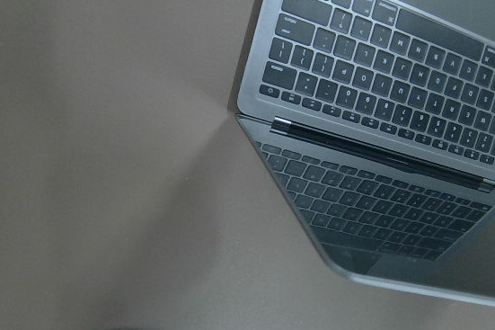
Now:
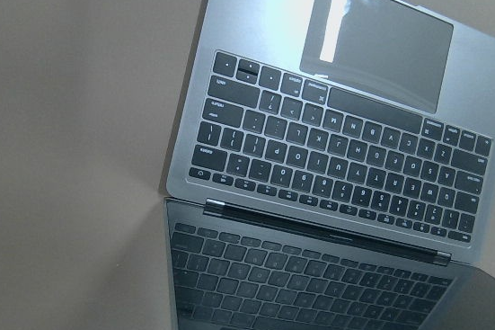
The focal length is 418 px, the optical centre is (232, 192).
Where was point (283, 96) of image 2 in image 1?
[354, 15]
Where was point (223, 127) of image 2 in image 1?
[294, 44]
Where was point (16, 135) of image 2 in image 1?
[93, 43]
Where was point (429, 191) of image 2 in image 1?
[483, 120]
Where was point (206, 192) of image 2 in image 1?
[274, 110]
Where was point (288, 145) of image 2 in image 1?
[355, 66]
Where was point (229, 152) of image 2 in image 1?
[298, 70]
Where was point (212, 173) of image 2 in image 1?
[281, 91]
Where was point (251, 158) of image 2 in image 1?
[319, 78]
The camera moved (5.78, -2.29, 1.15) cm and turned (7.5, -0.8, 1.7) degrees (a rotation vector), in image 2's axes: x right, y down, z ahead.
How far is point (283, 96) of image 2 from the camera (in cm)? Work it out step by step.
Match in image 1: (354, 15)
Lens distortion: small
With the camera's turn undone = (354, 15) rotated by (-7.5, 0.8, -1.7) degrees = (350, 72)
Shift in x = 350 − 283 = 67 px
Pixels from centre = 350 − 232 = 118 px
Depth = (focal length × move right − pixels from centre × move ahead) ÷ shift = (418 × 5.78 − 118 × 1.15) ÷ 67 = (2416.04 − 135.7) ÷ 67 = 2280.34 ÷ 67 = 34.0 cm
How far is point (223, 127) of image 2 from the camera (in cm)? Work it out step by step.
Match in image 1: (294, 44)
Lens distortion: small
With the camera's turn undone = (294, 44) rotated by (-7.5, 0.8, -1.7) degrees = (294, 101)
Shift in x = 294 − 223 = 71 px
Pixels from centre = 294 − 232 = 62 px
Depth = (focal length × move right − pixels from centre × move ahead) ÷ shift = (418 × 5.78 − 62 × 1.15) ÷ 71 = (2416.04 − 71.3) ÷ 71 = 2344.74 ÷ 71 = 33.0 cm
